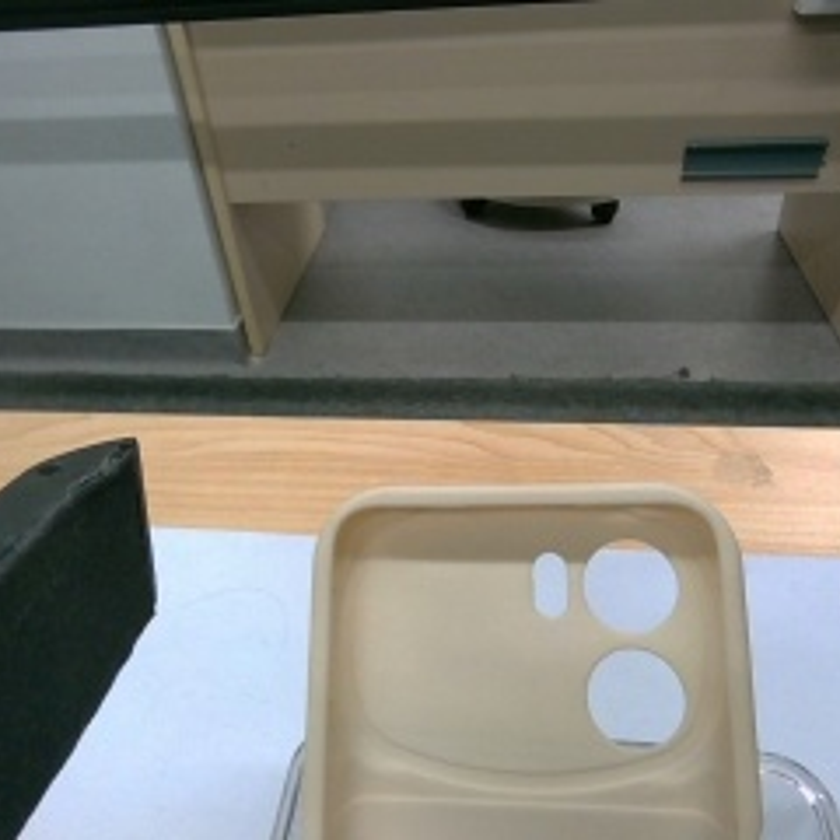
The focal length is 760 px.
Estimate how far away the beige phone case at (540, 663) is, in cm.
14.2
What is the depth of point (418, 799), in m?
0.143
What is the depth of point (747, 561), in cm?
27.0
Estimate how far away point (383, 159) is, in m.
1.280
